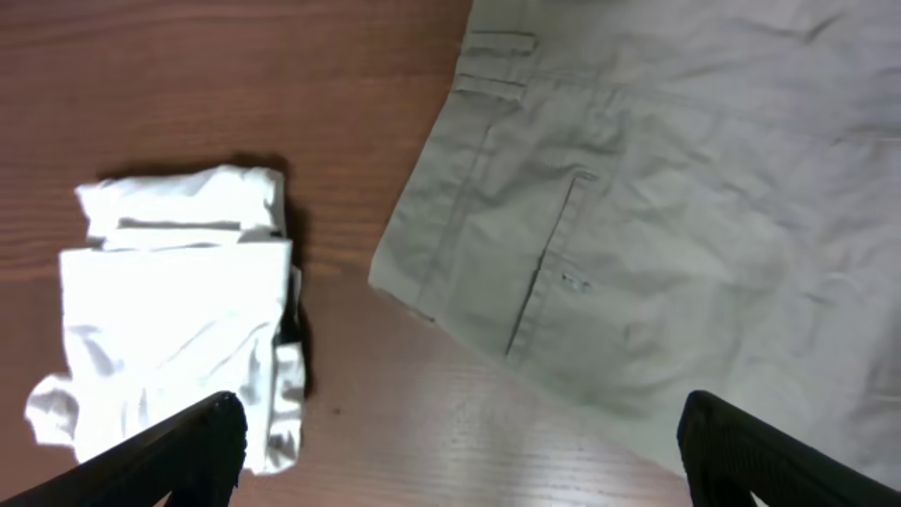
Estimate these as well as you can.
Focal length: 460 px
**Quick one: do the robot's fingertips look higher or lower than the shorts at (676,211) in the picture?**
lower

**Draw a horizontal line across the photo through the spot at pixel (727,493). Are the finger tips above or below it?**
above

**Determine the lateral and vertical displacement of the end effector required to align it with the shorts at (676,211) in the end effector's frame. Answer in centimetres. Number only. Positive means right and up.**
(+15.4, -4.1)

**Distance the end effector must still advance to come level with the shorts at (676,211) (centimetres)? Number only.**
22.6

